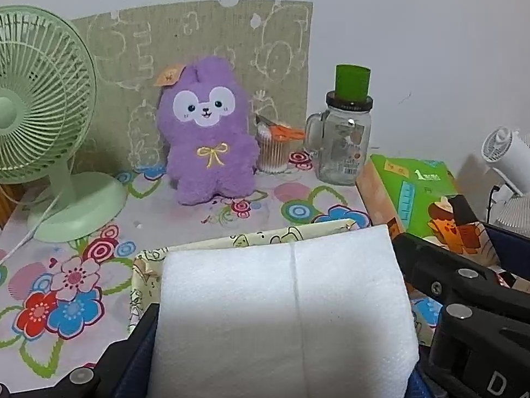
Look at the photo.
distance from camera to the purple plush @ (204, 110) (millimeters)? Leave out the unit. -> 450
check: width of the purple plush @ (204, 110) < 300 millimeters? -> yes
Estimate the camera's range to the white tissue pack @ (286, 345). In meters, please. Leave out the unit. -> 0.085
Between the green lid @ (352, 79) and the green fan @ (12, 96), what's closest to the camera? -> green fan
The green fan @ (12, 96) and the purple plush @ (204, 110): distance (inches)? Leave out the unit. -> 10.4
